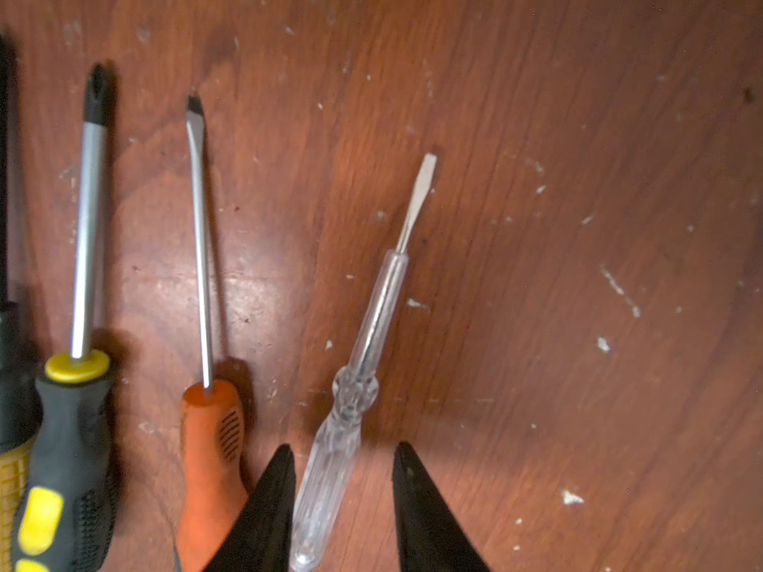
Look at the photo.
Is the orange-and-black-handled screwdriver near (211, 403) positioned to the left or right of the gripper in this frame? left
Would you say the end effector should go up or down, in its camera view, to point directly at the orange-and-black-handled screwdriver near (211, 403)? up
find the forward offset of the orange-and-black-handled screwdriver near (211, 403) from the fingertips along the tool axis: 0.2 inches
